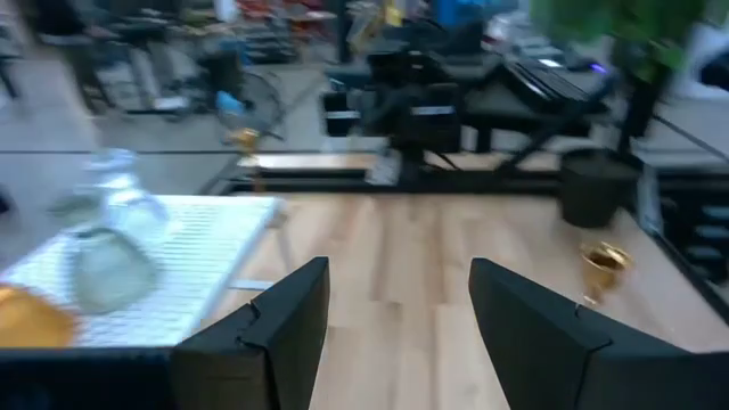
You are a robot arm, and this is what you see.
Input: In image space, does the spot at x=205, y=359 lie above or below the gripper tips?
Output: The spot at x=205, y=359 appears below the gripper tips in the image.
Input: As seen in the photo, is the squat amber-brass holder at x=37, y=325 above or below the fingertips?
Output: In the photo, the squat amber-brass holder at x=37, y=325 is below the fingertips.
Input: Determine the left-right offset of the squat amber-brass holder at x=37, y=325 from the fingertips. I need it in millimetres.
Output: 253 mm left or so.
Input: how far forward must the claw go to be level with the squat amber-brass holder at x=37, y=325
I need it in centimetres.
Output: About 12.4 cm, forward only.
